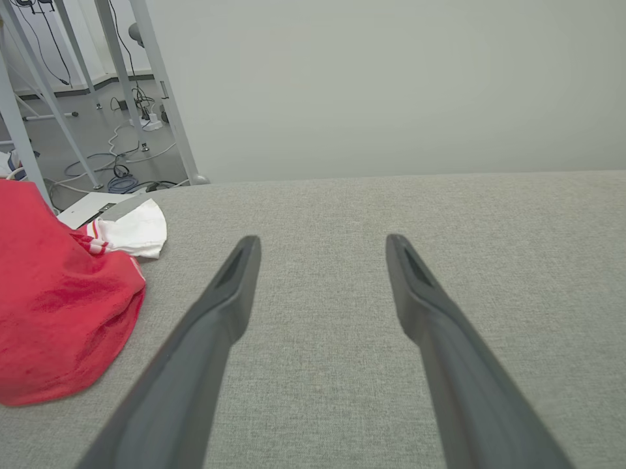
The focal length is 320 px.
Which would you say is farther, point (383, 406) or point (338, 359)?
point (338, 359)

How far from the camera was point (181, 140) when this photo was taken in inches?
27.06

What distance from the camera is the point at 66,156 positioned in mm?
1540

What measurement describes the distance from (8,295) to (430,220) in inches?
14.58

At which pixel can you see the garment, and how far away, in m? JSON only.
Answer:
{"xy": [38, 300], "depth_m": 0.216}

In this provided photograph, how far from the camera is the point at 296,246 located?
0.331m

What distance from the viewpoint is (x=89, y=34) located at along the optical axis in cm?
246.1

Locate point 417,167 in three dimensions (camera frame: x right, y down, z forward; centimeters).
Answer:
(22.1, -14.4, 67.1)

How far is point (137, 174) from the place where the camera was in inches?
52.24

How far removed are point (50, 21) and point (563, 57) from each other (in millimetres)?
2603

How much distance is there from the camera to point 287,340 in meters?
0.249

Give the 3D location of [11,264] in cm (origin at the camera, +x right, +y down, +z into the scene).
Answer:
(-22.0, 2.2, 22.3)

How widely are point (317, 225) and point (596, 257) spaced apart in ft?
0.880

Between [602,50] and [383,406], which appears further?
[602,50]

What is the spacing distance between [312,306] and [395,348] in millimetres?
74

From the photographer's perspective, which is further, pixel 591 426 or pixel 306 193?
pixel 306 193

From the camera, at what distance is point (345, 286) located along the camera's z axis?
0.930 feet

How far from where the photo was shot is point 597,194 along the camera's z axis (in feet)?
1.242
